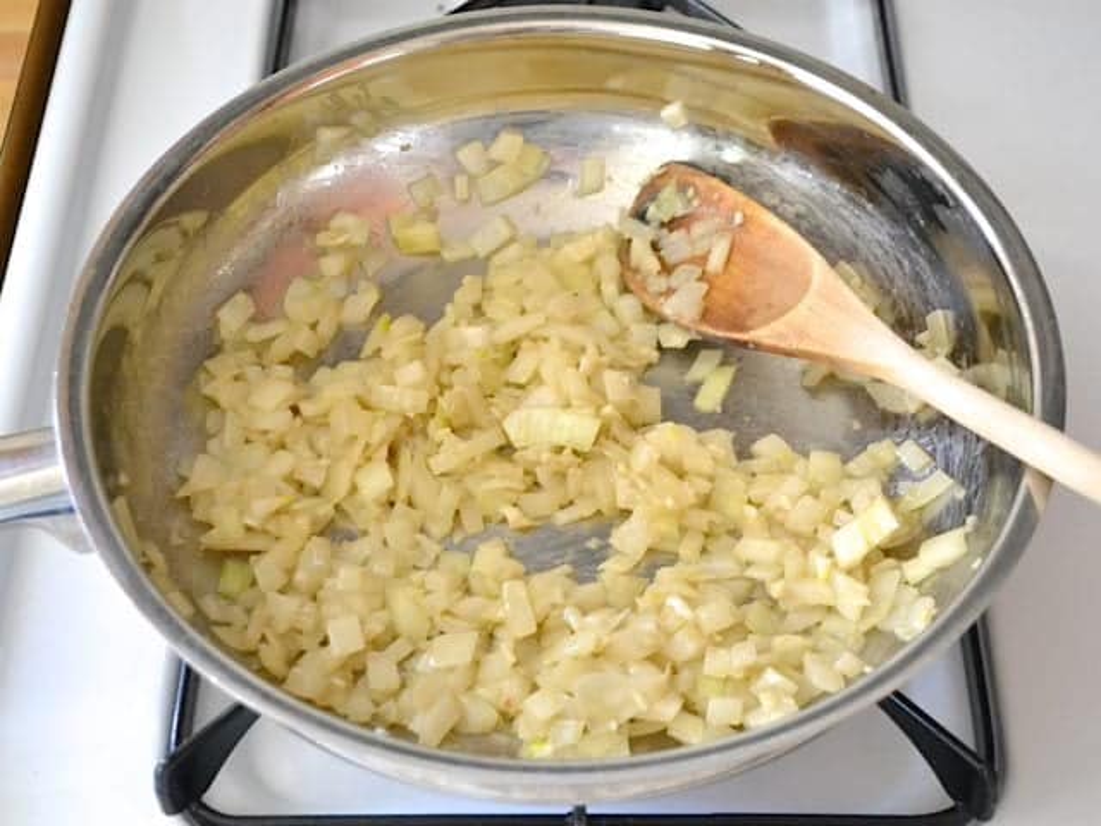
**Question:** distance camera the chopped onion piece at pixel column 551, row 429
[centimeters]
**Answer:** about 55.9 centimeters

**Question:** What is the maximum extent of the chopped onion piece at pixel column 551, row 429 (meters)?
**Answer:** about 0.025 meters

